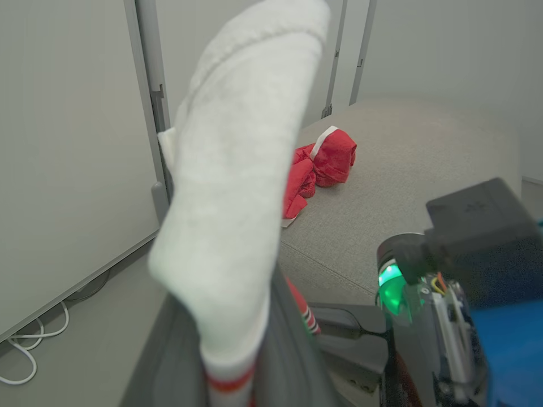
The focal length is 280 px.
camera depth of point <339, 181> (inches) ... 19.7
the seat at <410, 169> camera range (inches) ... 23.6
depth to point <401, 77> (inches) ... 49.5
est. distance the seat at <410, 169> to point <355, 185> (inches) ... 5.7
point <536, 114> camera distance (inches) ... 41.3
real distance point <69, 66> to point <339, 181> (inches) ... 21.6
